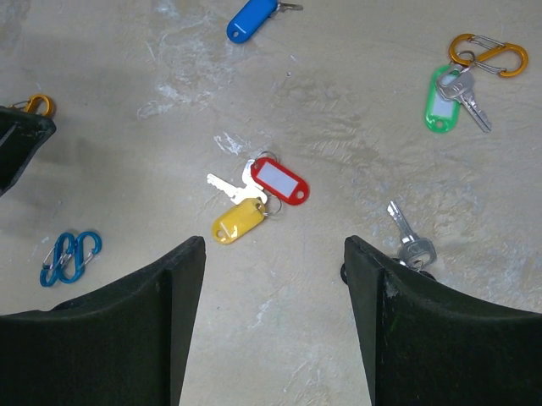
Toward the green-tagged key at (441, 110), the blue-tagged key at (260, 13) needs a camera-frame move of 13.2 cm right, 8.3 cm down and 2.1 cm back.
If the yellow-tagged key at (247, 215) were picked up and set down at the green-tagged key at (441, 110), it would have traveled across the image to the right.
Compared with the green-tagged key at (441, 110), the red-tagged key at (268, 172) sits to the left in the photo.
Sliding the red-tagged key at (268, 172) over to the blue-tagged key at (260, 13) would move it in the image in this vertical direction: up.
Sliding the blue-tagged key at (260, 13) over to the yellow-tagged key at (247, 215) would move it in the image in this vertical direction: down.
